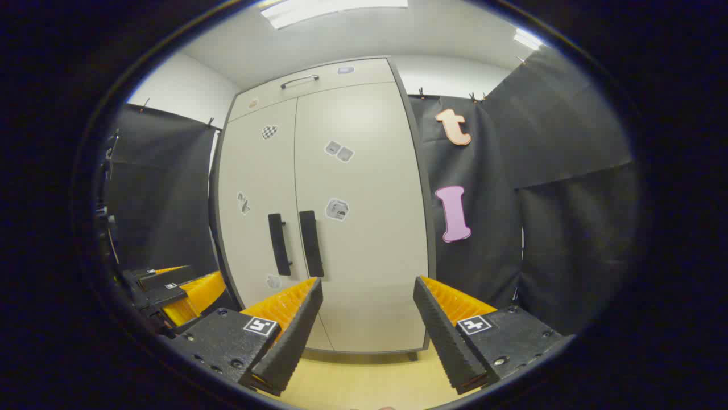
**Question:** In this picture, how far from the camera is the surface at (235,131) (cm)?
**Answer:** 37.7 centimeters

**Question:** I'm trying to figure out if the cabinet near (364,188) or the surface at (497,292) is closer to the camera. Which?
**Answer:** the cabinet near (364,188)

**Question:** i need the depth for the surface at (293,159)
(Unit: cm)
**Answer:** 38.2 centimeters

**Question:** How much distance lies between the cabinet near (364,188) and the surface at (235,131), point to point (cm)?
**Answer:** 42.5 centimeters

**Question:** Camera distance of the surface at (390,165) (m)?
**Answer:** 0.358 meters

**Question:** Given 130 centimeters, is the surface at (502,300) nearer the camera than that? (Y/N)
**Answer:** Y

